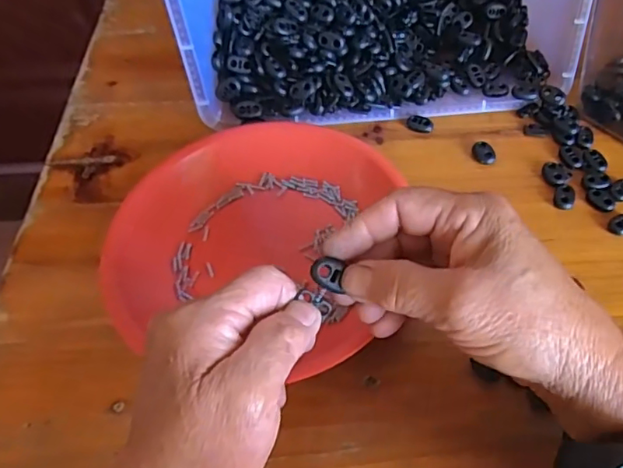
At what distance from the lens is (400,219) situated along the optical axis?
0.807 ft

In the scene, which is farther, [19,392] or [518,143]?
[518,143]

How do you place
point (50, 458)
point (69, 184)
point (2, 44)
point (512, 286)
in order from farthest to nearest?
point (2, 44) > point (69, 184) > point (50, 458) > point (512, 286)

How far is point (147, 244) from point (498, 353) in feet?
0.813

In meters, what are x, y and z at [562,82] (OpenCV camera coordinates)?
(0.206, -0.125, 0.418)

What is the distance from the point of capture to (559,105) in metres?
0.419

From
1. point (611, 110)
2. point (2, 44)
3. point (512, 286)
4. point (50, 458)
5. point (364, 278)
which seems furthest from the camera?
point (2, 44)

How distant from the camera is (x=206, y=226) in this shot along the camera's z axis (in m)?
0.397

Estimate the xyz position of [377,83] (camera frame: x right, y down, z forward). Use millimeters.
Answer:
(55, -122, 437)

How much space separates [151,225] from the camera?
381mm

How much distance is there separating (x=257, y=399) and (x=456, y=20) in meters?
0.393

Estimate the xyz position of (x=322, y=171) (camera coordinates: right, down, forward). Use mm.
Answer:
(9, -46, 405)

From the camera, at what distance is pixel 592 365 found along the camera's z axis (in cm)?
20.6

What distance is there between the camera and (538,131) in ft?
1.377

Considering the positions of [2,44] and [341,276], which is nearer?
[341,276]

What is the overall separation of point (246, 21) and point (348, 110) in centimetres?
10.7

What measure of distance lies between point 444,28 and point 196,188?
26.0 centimetres

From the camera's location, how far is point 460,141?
16.44 inches

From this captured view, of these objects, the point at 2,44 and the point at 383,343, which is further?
the point at 2,44

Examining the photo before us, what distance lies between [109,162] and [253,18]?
0.521 ft

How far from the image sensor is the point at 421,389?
321 mm

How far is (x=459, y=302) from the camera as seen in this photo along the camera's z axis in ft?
0.701

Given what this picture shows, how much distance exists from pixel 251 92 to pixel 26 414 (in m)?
0.266
